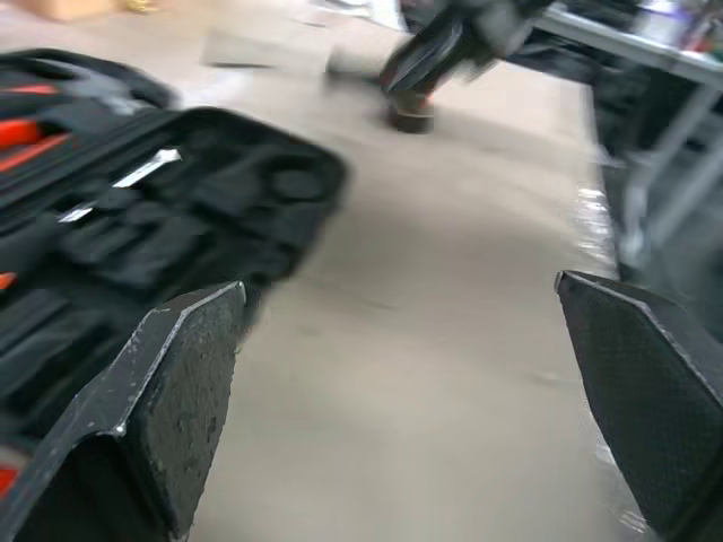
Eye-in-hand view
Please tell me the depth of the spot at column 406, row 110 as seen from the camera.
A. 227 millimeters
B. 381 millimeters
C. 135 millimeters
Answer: B
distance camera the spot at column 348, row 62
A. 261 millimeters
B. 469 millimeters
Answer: B
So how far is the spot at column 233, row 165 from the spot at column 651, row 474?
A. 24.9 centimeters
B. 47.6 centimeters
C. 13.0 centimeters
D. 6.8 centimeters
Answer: A
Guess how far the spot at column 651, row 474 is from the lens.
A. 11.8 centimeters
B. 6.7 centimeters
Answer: B
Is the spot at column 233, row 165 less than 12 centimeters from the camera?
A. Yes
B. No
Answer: B
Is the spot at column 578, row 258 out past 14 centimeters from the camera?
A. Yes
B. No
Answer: A
